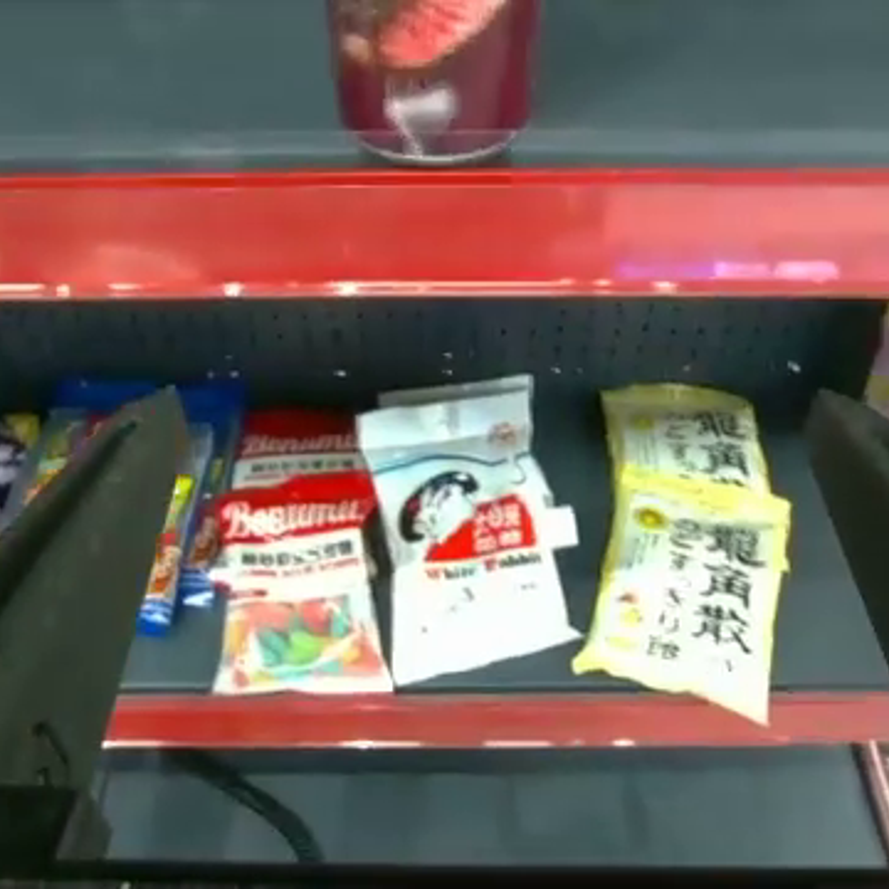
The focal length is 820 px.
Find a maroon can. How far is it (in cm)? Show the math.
Location: (428, 53)
Opposite edges: (337, 82), (529, 82)
Size in pixels = 529 - 337 = 192 px
Real size ≈ 5.9 cm
Depth = focal length × real size / size in pixels = 820 × 5.9 / 192 = 25.2 cm
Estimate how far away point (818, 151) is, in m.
0.259
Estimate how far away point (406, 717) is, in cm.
58.0
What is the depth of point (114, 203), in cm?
26.1
